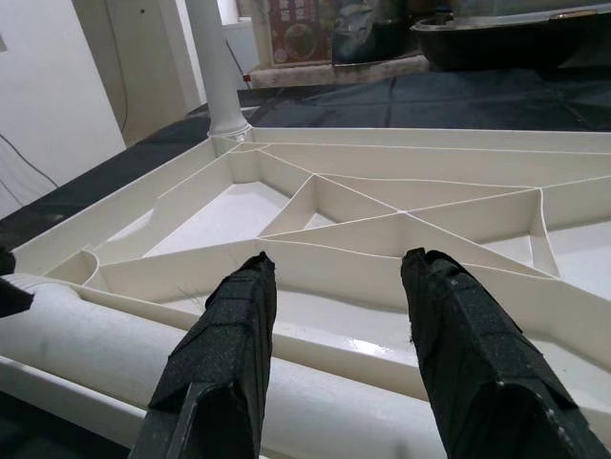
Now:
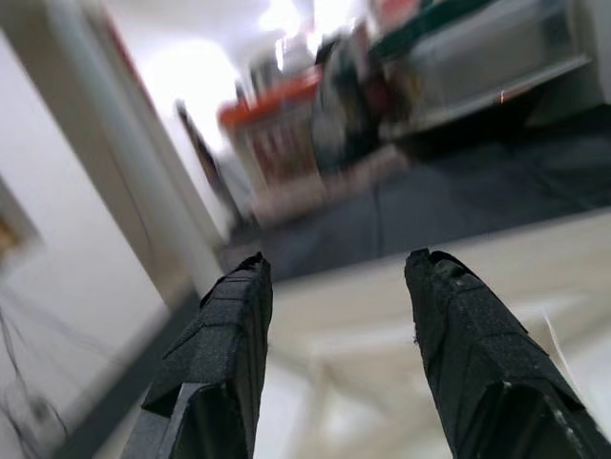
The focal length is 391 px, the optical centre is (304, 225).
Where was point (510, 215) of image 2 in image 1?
[530, 131]
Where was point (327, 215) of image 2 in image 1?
[335, 94]
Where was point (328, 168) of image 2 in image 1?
[342, 56]
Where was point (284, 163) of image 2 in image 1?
[298, 36]
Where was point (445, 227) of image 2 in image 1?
[460, 127]
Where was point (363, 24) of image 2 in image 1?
out of view
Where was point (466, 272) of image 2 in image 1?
on the gripper
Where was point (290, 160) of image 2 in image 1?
[305, 34]
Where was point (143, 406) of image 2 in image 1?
on the gripper
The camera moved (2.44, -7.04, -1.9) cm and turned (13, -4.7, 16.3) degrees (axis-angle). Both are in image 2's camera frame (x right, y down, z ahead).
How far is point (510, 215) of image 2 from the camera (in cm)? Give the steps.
In image 1: (530, 131)
Lens distortion: small
Without the rotation = (530, 131) rotated by (-13, 4.7, -16.3) degrees = (539, 154)
Parallax in y = 154 - 215 = -61 px
Pixels from centre = 154 - 225 = -71 px
Depth = (focal length * move down - pixels from centre * move ahead) / parallax = (391 * (-7.04) - (-71) * (-1.9)) / (-61) = (-2752.64 - 134.9) / (-61) = -2887.54 / (-61) = 47.3 cm
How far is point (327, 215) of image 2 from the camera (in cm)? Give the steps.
In image 1: (335, 94)
Lens distortion: small
Without the rotation = (335, 94) rotated by (-13, 4.7, -16.3) degrees = (341, 178)
Parallax in y = 178 - 215 = -37 px
Pixels from centre = 178 - 225 = -47 px
Depth = (focal length * move down - pixels from centre * move ahead) / parallax = (391 * (-7.04) - (-47) * (-1.9)) / (-37) = (-2752.64 - 89.3) / (-37) = -2841.94 / (-37) = 76.8 cm
